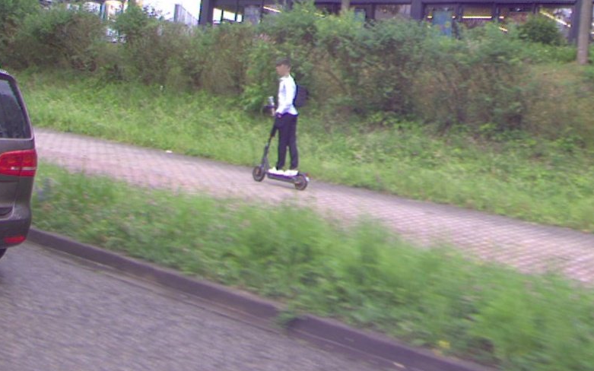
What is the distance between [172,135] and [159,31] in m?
5.90

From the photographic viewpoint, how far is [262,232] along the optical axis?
6.37 m

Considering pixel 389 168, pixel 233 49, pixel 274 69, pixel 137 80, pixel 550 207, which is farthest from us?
pixel 137 80

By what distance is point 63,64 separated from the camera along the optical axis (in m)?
26.8

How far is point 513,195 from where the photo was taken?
38.7ft

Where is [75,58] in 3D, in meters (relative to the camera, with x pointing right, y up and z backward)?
(-6.41, 3.63, -22.98)

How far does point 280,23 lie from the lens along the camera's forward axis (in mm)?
18254

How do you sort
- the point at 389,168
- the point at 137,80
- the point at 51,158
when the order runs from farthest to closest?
the point at 137,80
the point at 389,168
the point at 51,158

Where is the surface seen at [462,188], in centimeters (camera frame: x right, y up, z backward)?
(276, -5, -1227)

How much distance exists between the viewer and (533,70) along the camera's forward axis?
17.0 m

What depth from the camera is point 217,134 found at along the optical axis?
51.4 feet

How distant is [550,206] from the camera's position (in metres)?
11.7

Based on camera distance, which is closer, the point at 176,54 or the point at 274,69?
the point at 274,69

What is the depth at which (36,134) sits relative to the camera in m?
5.38

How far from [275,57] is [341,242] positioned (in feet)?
41.3

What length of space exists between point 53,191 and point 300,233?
1.81 m

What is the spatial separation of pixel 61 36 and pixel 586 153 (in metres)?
16.8

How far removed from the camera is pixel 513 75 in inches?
570

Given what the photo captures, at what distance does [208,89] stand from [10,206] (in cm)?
1609

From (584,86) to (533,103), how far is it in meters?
1.27

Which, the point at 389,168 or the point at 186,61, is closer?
the point at 389,168

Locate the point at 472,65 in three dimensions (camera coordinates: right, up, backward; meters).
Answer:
(3.47, 2.28, -14.41)

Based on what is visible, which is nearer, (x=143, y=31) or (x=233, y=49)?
(x=233, y=49)
